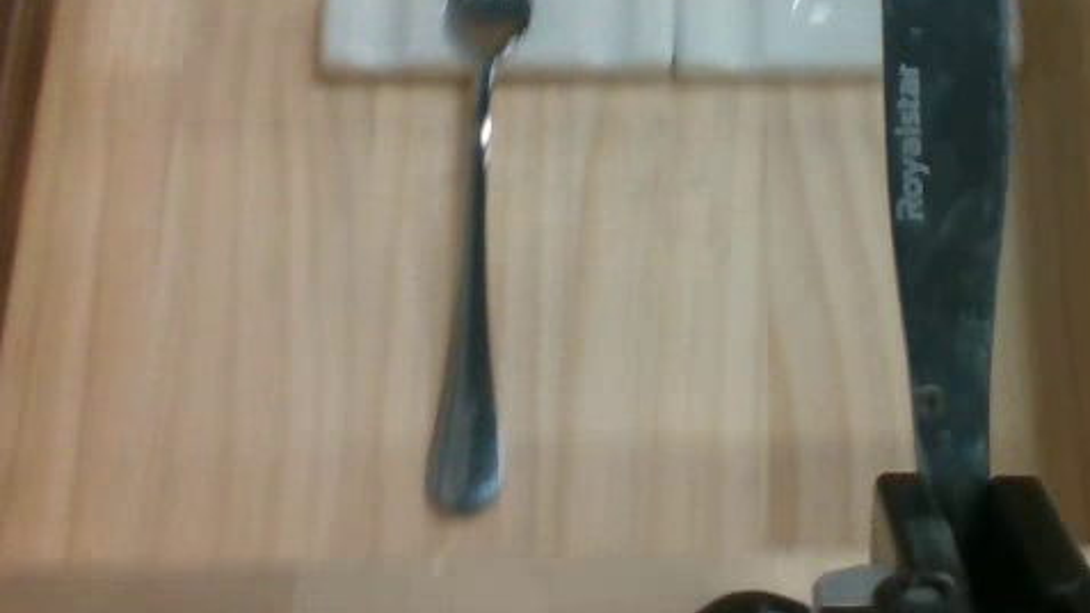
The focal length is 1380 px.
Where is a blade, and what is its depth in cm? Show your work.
Position in the image: (947, 74)
Endpoints: (888, 140), (1009, 137)
Span in the image = sqrt((1009 - 888)^2 + (140 - 137)^2) = 121 px
True span: about 1.5 cm
Distance from the camera = focal length * true span / span in the image = 1380 * 1.5 / 121 = 17.1 cm
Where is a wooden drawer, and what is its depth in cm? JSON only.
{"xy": [231, 245], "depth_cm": 43.5}
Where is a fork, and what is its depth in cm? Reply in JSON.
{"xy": [490, 5], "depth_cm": 44.9}
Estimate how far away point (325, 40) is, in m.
0.45
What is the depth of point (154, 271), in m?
0.43
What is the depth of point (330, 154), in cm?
44.6
